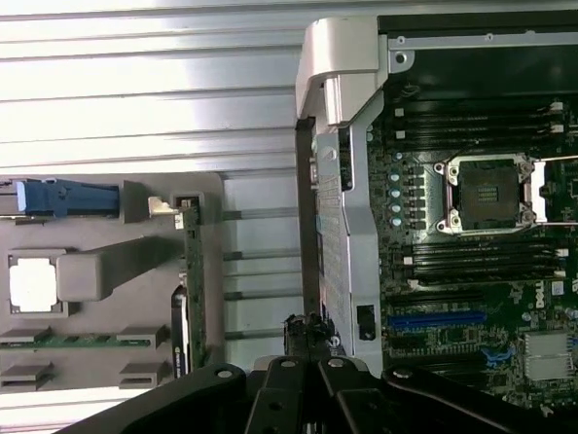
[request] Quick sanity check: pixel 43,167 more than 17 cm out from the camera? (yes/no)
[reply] yes
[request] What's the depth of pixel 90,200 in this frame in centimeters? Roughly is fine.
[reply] about 28 cm
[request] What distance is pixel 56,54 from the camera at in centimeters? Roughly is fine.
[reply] about 37 cm
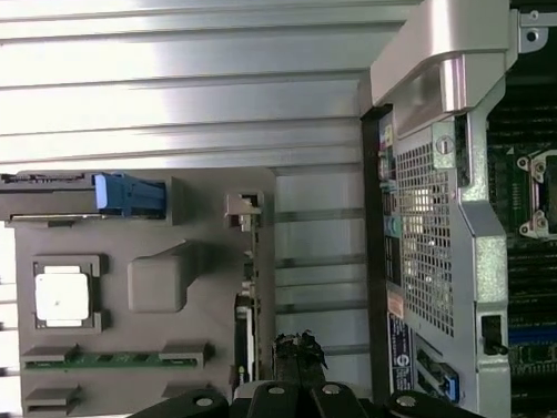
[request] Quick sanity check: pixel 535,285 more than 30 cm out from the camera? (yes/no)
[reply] yes
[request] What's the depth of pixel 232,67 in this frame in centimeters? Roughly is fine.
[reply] about 38 cm
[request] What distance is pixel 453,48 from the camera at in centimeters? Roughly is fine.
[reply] about 21 cm
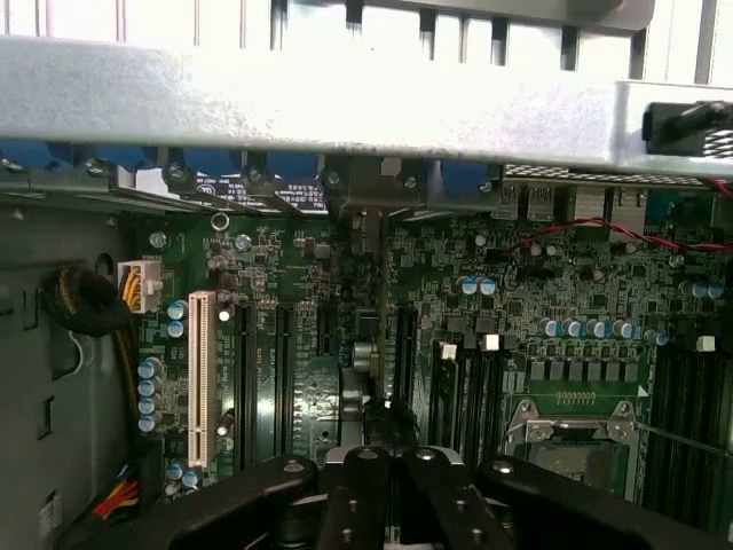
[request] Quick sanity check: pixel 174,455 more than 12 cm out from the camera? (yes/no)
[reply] yes
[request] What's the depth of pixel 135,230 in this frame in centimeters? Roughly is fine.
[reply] about 22 cm
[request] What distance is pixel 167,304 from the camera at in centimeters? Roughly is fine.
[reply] about 23 cm
